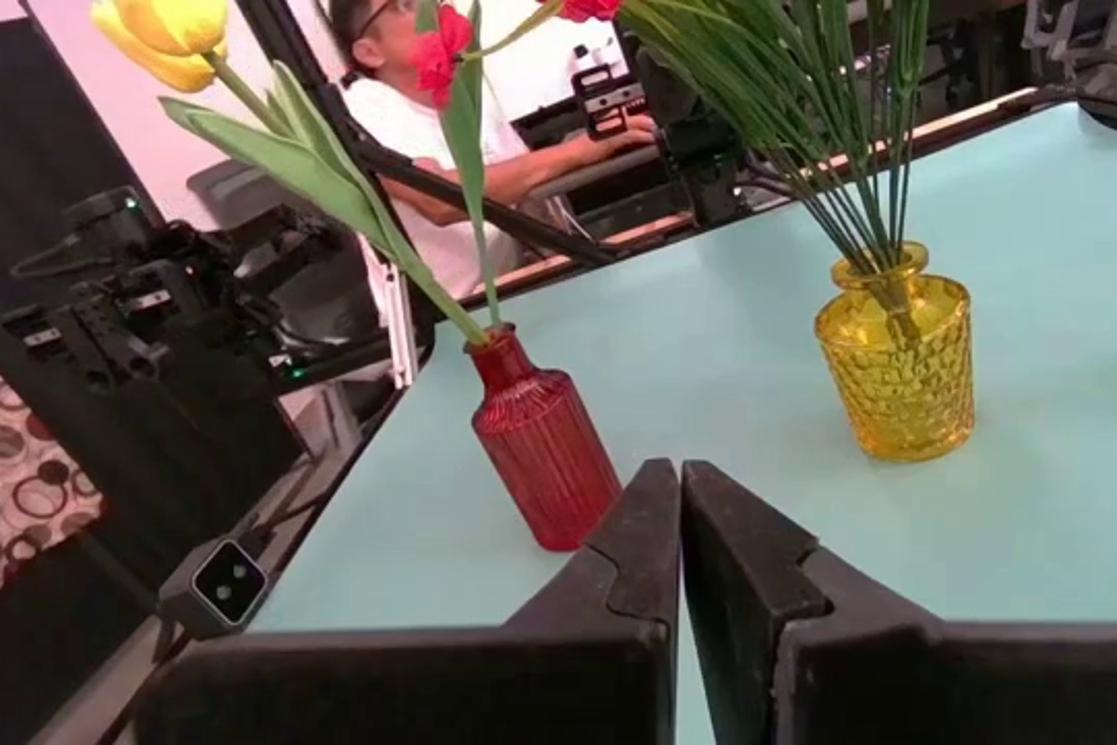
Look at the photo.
If the red vase at pixel column 534, row 427 were moved halfway toward the yellow vase at pixel column 892, row 328, would it then be right of the yellow vase at pixel column 892, row 328 in the camera's view?
Answer: no
To push the red vase at pixel column 534, row 427 closer to the yellow vase at pixel column 892, row 328, which way in the camera image should the gripper shove it, left or right?
Answer: right
